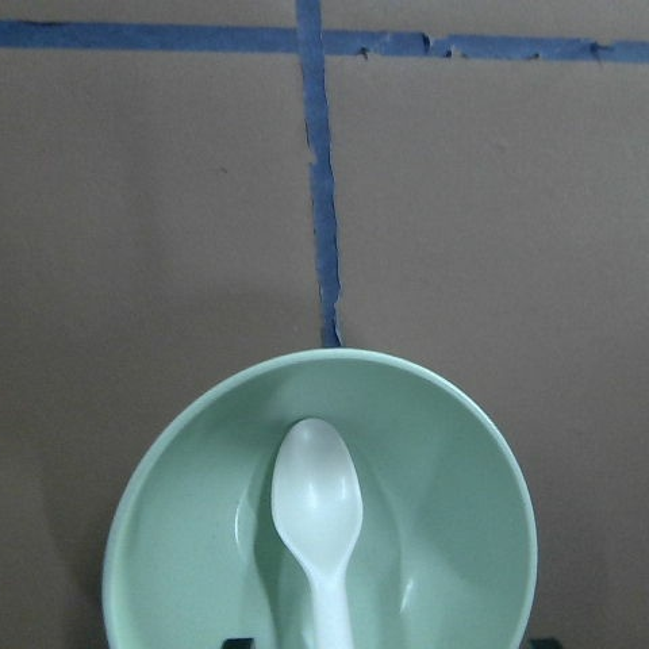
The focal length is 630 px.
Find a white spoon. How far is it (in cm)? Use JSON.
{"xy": [317, 510], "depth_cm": 22.5}
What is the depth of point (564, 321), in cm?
27.0
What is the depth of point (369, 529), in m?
0.238
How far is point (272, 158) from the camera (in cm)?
24.1
